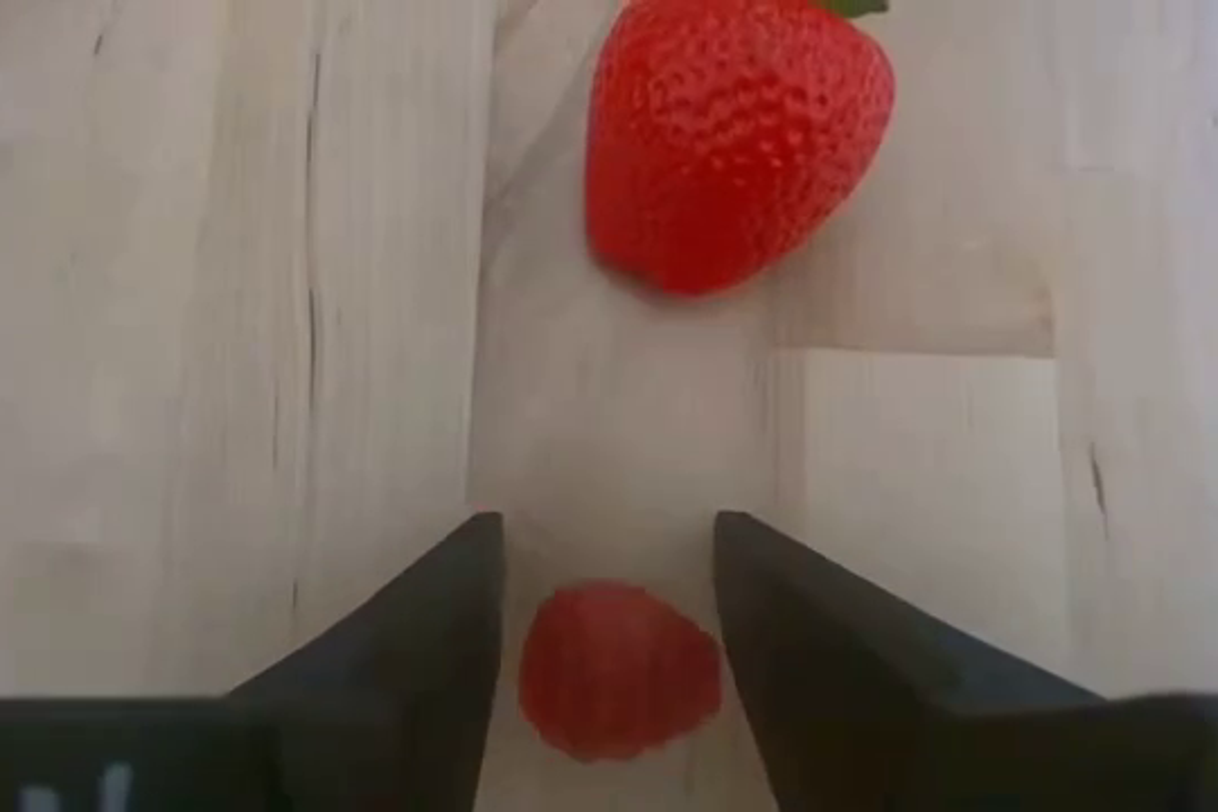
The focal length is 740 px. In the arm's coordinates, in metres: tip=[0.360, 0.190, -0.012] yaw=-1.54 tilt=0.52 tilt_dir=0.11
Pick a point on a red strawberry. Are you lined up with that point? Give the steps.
Red strawberry: pixel (738, 136)
Going straight down, the gripper lands at: (621, 535)
Error right in the picture ≈ 0.013 m
Error up in the picture ≈ 0.048 m
Picture right, in the arm's axes = (cos(yaw), sin(yaw)) = (cos(-1.54), sin(-1.54)) = (0.031, -1.000)
Picture up, in the arm's axes = (-sin(yaw), cos(yaw)) = (1.000, 0.031)
Move = error right * picture right + error up * picture up = 0.013 * (0.031, -1.000) + 0.048 * (1.000, 0.031) = (0.048, -0.012) m
New position = tip + move = (0.360, 0.190) + (0.048, -0.012) = (0.408, 0.178) m
Distance to move = sqrt(0.048^2 + (-0.012)^2) = 0.049 m
Lined up (within 0.02 m)? 0.049 >= 0.02, so no
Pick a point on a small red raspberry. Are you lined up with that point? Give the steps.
Small red raspberry: pixel (619, 673)
Going straight down, the gripper lands at: (621, 535)
Error right in the picture ≈ -0.001 m
Error up in the picture ≈ -0.019 m
Picture right, in the arm's axes = (cos(yaw), sin(yaw)) = (cos(-1.54), sin(-1.54)) = (0.031, -1.000)
Picture up, in the arm's axes = (-sin(yaw), cos(yaw)) = (1.000, 0.031)
Move = error right * picture right + error up * picture up = -0.001 * (0.031, -1.000) + (-0.019) * (1.000, 0.031) = (-0.019, 0.000) m
New position = tip + move = (0.360, 0.190) + (-0.019, 0.000) = (0.341, 0.190) m
Distance to move = sqrt((-0.019)^2 + 0.000^2) = 0.019 m
Lined up (within 0.02 m)? 0.019 < 0.02, so yes
